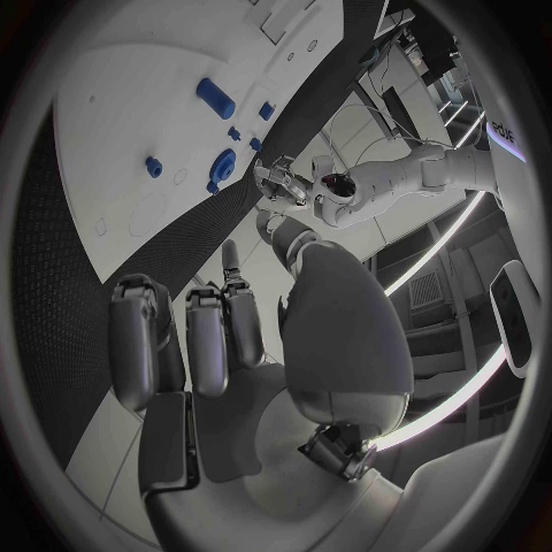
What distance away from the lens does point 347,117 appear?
0.99m

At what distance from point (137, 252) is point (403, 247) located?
343.9cm

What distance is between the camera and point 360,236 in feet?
4.46

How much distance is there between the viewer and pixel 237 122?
20.0cm

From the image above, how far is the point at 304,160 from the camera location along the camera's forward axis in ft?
4.21

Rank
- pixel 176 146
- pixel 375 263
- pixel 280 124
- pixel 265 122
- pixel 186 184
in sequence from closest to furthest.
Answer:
pixel 176 146 < pixel 186 184 < pixel 265 122 < pixel 280 124 < pixel 375 263

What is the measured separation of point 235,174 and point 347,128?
1.34m

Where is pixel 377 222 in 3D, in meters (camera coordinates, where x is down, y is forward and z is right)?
(-0.416, 1.261, 1.035)

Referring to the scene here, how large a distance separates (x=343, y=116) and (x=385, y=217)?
33.65 inches

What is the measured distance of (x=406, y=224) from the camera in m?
1.18

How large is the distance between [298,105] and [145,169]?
42.9 cm

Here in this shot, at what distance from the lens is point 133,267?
0.688 ft

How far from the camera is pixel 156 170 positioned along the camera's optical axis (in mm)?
111

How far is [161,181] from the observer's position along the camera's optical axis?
15.2cm

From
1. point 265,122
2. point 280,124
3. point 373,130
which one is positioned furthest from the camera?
point 373,130

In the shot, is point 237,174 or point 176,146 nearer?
point 176,146

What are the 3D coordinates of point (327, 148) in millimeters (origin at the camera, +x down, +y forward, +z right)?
(-944, 1197, 520)

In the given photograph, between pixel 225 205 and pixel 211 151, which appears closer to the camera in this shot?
pixel 211 151

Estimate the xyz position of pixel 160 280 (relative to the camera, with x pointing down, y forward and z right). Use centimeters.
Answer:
(0.9, 37.3, -31.4)

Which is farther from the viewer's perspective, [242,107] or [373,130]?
[373,130]

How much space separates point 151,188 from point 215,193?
6.33 inches

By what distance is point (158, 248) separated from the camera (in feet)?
0.86

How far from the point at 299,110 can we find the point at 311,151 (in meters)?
1.04
